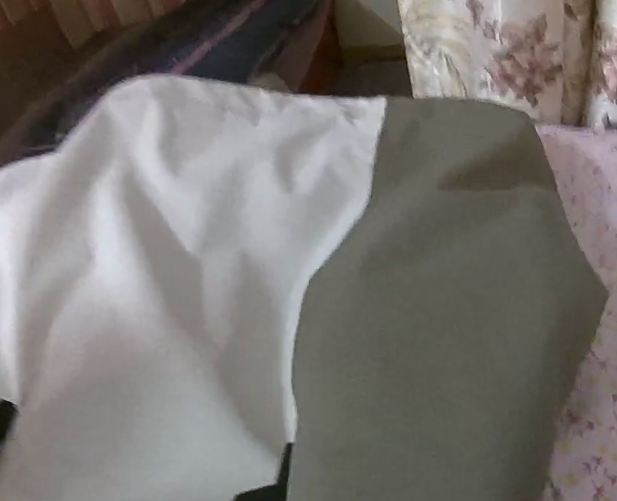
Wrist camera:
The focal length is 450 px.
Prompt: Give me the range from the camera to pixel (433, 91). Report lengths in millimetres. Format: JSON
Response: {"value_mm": 366}

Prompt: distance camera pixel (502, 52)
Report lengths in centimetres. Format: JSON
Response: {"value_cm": 24.8}

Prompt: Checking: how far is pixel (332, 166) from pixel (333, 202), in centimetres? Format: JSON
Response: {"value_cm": 2.5}

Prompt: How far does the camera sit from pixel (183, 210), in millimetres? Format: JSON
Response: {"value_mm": 213}

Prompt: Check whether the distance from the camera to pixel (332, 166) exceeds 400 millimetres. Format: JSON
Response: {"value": false}

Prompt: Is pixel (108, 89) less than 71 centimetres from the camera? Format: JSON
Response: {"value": false}

